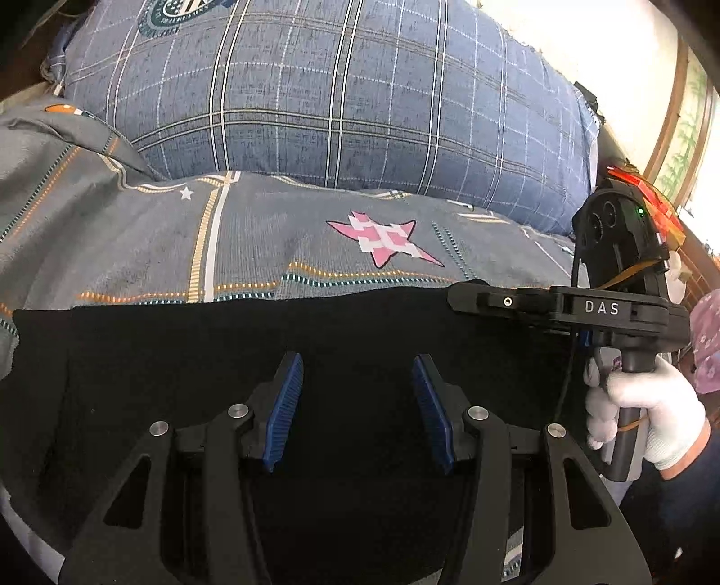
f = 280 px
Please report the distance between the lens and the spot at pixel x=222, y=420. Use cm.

6.9

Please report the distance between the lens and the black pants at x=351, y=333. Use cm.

14.6

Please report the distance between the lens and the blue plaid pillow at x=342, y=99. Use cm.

30.4

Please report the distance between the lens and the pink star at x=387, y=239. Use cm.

25.6

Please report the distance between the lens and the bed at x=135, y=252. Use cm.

16.3

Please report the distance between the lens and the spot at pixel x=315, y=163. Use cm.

34.7

